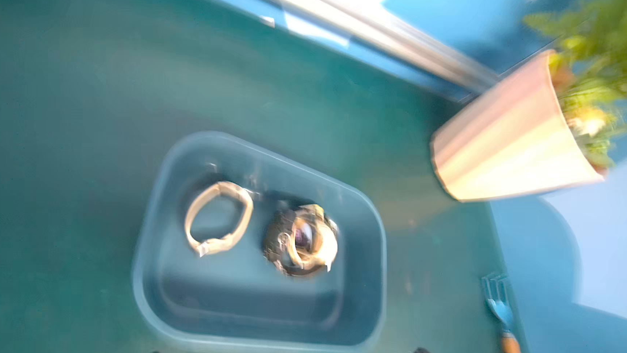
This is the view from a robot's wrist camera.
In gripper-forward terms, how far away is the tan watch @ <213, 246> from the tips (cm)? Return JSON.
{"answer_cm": 13.6}

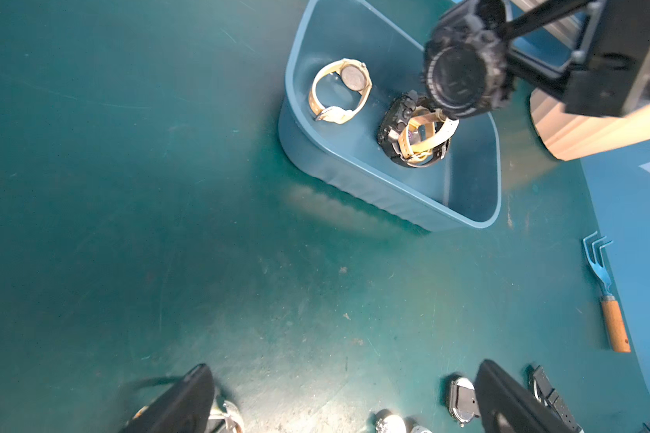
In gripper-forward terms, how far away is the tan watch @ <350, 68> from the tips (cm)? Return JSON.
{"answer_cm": 24.1}

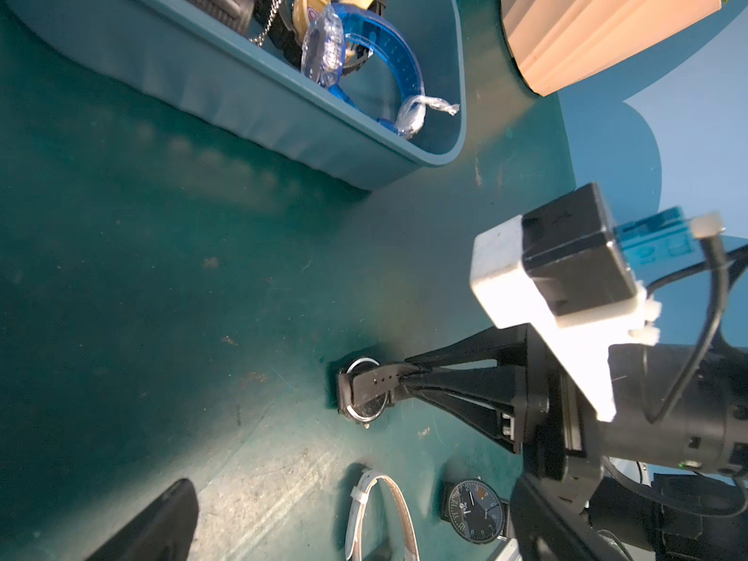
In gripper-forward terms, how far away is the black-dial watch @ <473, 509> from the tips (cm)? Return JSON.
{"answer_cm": 7.7}

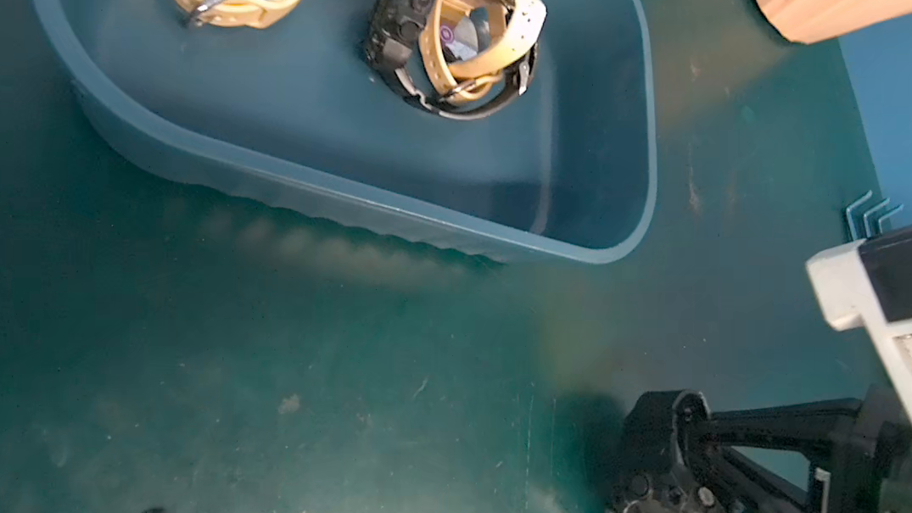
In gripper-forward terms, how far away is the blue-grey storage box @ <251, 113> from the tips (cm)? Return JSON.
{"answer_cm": 15.2}

